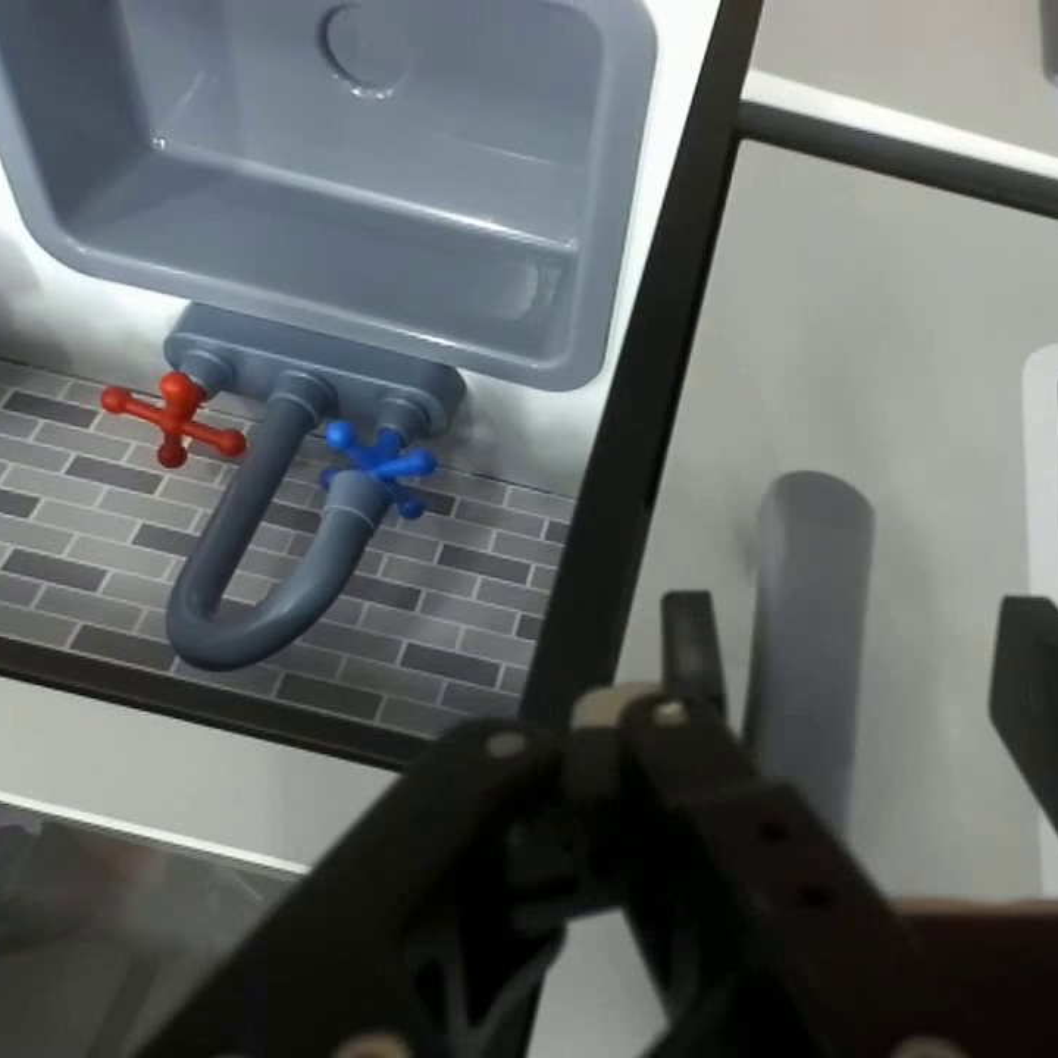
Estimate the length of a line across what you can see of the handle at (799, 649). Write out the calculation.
Physical size ≈ 1.6 cm
Opposite edges: (751, 645), (861, 655)
Size in the image = √((861 - 751)² + (655 - 645)²) = 110 px
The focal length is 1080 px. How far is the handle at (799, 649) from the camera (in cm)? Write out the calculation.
Depth = focal length × physical size / size in the image = 1080 × 1.6 / 110 = 15.7 cm
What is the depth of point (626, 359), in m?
0.23
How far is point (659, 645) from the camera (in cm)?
18.7
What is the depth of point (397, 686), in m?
0.47
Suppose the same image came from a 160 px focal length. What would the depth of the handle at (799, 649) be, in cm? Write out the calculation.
Depth = focal length × physical size / size in the image = 160 × 1.6 / 110 = 2.3 cm
